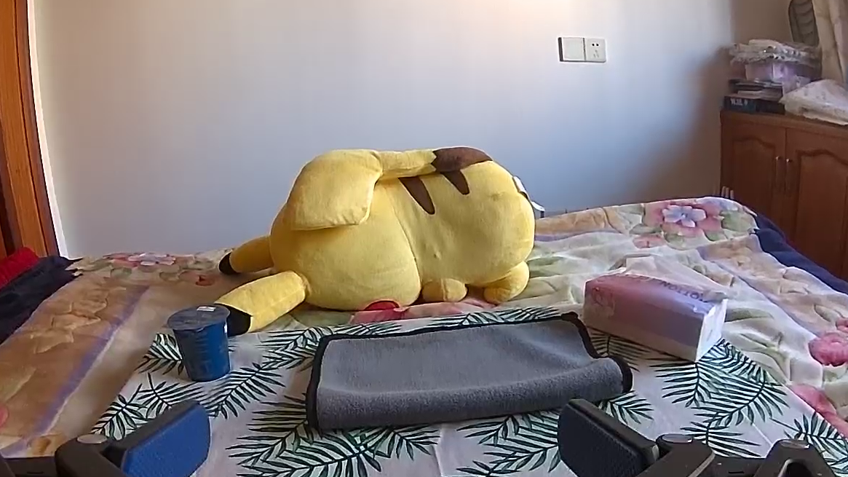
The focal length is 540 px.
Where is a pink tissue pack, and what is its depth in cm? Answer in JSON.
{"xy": [663, 315], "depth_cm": 50.5}
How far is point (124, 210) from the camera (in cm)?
169.2
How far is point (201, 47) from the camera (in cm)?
153.2
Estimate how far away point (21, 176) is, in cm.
145.6
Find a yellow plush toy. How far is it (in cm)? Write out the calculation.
Pixel: (367, 226)
Edges: (363, 150), (381, 301)
Apparent size = √((381 − 363)² + (301 − 150)²) = 152 px
Actual size ≈ 20.8 cm
Depth = focal length × actual size ÷ apparent size = 540 × 20.8 ÷ 152 = 73.9 cm
